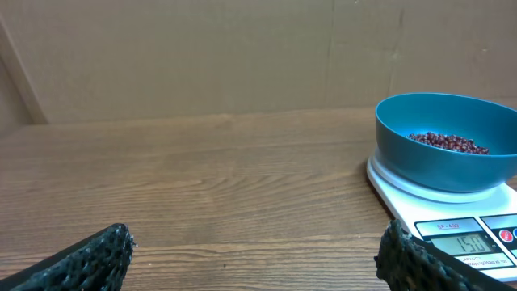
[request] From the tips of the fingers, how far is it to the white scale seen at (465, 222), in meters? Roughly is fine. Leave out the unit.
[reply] 0.29
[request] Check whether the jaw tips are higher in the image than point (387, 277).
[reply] yes
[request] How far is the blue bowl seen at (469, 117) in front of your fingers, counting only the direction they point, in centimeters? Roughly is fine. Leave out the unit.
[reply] 27
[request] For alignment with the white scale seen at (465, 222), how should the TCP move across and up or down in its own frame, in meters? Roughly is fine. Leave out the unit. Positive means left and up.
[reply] (-0.22, -0.13)
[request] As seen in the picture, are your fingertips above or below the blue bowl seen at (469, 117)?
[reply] below
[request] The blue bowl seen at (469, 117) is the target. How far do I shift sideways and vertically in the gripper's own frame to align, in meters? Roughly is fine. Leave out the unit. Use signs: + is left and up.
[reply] (-0.29, -0.05)
